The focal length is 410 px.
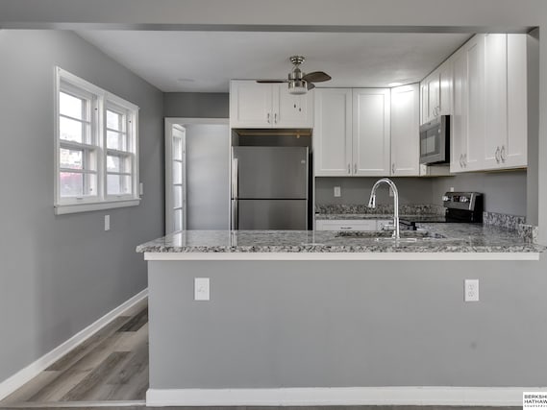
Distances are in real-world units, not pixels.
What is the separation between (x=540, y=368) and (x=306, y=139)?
11.0 feet

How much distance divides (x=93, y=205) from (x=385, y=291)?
7.66 feet

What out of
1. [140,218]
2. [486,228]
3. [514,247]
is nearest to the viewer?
[514,247]

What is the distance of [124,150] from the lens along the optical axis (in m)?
3.95

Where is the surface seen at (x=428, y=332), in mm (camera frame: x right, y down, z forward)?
(817, 675, 2127)

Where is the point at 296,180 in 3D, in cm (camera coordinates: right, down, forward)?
(24, -26, 420)

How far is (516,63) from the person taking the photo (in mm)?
2329

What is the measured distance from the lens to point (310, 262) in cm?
214

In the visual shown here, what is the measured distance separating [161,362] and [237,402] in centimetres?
46

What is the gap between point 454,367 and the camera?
83.7 inches

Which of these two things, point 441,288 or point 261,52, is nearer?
point 441,288

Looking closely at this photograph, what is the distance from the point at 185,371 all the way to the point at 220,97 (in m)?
3.38

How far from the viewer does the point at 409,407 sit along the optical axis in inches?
82.8

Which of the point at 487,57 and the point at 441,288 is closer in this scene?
the point at 441,288

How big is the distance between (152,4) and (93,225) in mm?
1878

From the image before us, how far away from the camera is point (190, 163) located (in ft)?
20.8

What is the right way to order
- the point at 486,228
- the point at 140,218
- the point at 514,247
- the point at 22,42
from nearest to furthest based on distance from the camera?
the point at 514,247
the point at 22,42
the point at 486,228
the point at 140,218

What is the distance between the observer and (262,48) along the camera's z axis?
323cm

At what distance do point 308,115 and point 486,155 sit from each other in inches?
79.7

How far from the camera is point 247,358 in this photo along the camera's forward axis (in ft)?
7.10

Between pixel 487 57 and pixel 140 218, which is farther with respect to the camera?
pixel 140 218

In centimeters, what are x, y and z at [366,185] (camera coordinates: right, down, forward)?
(111, -23, 483)

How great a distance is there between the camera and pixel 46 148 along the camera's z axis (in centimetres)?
271
